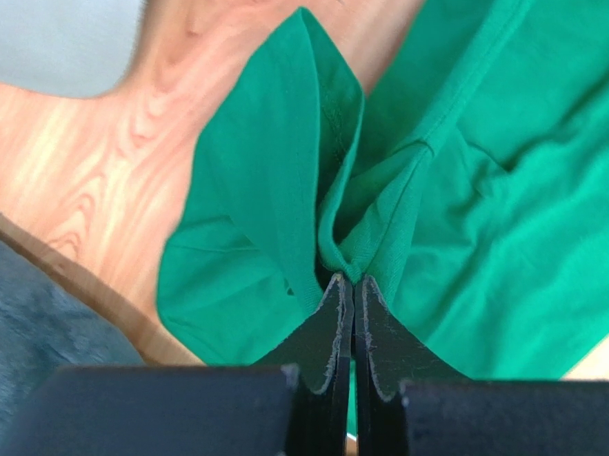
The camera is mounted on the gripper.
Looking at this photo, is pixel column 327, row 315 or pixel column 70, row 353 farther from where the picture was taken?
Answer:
Pixel column 70, row 353.
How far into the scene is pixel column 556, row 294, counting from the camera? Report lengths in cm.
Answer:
Approximately 27.2 cm.
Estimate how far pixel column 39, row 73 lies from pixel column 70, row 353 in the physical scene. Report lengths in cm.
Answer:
Approximately 16.6 cm.
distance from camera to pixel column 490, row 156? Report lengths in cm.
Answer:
Approximately 26.1 cm.
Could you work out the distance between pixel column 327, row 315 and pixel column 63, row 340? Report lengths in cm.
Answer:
Approximately 23.6 cm.
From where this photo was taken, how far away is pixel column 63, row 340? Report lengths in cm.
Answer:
Approximately 28.3 cm.
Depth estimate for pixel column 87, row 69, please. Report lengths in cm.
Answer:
Approximately 26.9 cm.
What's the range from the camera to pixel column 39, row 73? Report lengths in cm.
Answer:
Approximately 28.0 cm.
